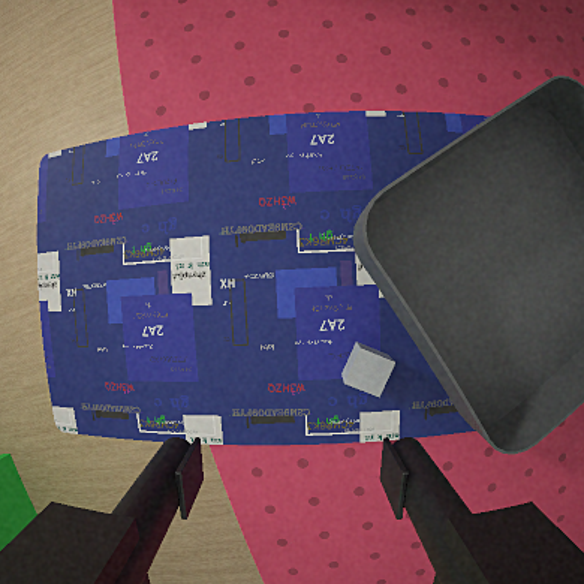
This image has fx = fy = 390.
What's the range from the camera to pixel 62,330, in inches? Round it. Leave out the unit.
14
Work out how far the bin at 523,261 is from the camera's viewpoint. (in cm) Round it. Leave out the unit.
32
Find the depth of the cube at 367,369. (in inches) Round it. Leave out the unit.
12
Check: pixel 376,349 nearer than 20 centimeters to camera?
No.
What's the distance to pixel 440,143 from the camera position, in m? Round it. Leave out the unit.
0.32
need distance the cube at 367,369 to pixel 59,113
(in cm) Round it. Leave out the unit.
141
